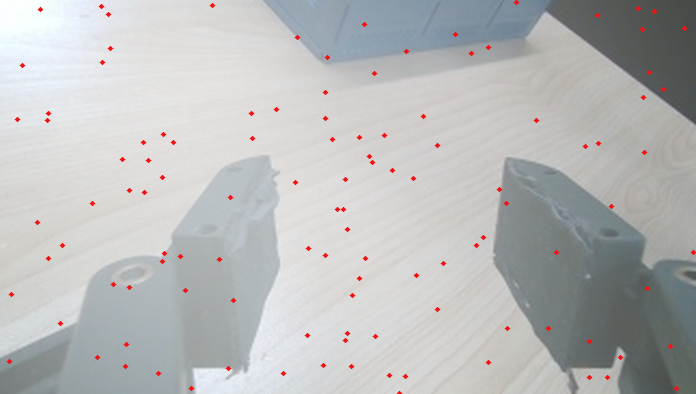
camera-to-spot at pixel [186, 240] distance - 7.8 cm
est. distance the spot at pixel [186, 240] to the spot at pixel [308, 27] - 24.0 cm
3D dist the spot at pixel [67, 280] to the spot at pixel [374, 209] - 12.7 cm
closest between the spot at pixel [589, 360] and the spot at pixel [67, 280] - the spot at pixel [589, 360]
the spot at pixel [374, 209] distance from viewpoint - 22.3 cm
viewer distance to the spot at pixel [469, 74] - 35.0 cm
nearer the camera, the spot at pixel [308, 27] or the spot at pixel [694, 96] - the spot at pixel [308, 27]
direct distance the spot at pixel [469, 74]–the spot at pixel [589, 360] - 29.7 cm
